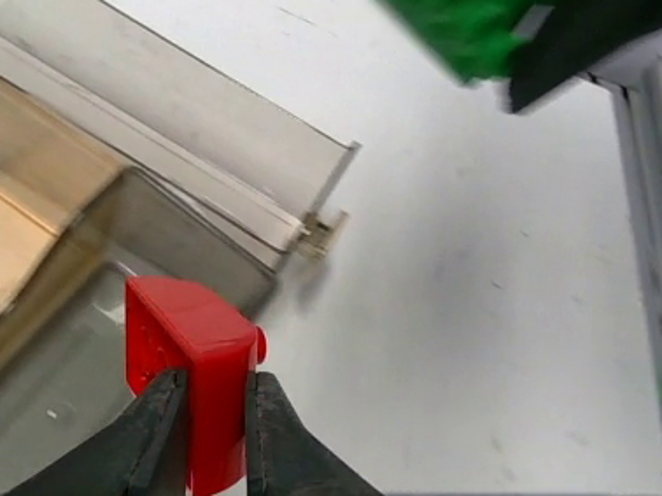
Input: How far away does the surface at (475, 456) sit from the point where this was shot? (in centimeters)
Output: about 34.6 cm
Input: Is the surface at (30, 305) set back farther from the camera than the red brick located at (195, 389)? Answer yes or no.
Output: yes
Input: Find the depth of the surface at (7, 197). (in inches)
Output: about 12.8 in
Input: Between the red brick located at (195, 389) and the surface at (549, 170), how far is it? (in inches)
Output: about 16.3 in
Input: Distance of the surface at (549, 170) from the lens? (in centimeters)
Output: about 49.8 cm
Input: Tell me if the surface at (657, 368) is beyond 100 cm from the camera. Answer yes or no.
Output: no
